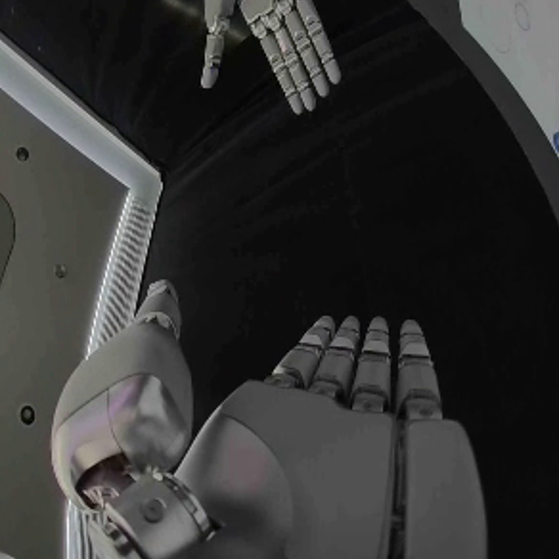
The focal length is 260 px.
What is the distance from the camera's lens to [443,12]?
0.965ft

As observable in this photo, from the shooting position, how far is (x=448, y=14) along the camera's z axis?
278 mm

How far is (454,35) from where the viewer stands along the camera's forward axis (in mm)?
298

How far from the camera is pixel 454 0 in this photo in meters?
0.24
